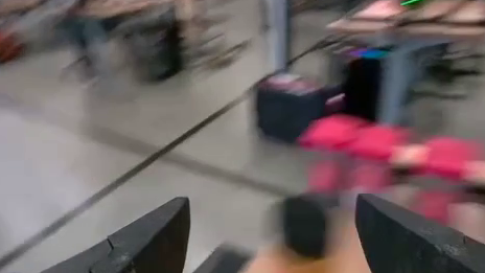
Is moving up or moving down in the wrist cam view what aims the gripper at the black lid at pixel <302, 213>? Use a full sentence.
To face the black lid at pixel <302, 213> head-on, the arm should shift in its camera frame down.
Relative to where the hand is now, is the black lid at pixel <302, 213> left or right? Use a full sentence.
Relative to the end effector, the black lid at pixel <302, 213> falls on the right.
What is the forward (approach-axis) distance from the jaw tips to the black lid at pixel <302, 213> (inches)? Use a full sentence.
The black lid at pixel <302, 213> lies ahead of the gripper tips, along the gripper axis, by 4.2 inches.
